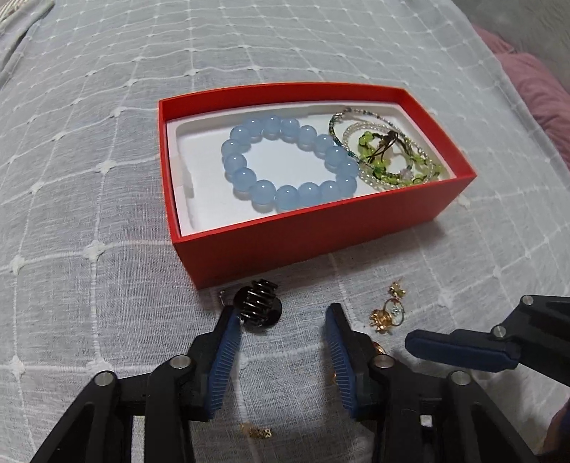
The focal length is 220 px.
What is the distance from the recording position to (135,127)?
0.590ft

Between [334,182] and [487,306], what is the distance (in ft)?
0.497

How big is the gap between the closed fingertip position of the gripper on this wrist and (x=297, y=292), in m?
0.013

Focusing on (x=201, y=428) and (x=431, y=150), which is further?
(x=431, y=150)

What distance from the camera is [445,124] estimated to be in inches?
10.40

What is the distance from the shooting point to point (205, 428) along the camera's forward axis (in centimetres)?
9.7

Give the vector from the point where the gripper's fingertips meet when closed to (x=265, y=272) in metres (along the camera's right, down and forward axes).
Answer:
(-0.011, -0.016, 0.013)

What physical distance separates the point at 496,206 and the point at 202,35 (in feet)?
1.494

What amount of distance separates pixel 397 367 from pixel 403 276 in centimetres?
9.2

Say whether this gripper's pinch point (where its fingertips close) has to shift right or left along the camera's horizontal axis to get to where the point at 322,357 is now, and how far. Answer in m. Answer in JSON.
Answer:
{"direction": "right", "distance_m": 0.019}

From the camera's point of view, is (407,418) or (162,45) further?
(162,45)

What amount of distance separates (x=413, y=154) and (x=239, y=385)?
0.176m

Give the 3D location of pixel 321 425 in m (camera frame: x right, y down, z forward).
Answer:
(0.018, 0.093, 0.105)

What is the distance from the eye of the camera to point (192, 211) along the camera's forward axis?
0.363 ft

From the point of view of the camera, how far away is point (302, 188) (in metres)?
0.124

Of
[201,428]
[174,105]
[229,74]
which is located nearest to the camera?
[201,428]

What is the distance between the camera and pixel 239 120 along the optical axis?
0.141 metres

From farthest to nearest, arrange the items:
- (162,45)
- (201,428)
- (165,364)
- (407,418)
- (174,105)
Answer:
(162,45) → (174,105) → (201,428) → (165,364) → (407,418)

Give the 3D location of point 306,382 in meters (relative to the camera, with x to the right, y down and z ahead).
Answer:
(0.011, 0.072, 0.116)

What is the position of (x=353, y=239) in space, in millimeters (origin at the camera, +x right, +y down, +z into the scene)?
(40, 1, 152)

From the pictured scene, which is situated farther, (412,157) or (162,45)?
(162,45)

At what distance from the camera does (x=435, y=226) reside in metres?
0.178

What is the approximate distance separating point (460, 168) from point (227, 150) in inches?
5.87

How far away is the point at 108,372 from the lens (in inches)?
2.56

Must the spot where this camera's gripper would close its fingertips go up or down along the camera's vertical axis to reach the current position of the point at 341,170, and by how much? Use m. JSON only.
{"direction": "up", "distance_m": 0.072}

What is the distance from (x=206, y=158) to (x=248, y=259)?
5.6 cm

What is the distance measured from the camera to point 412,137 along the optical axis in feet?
0.545
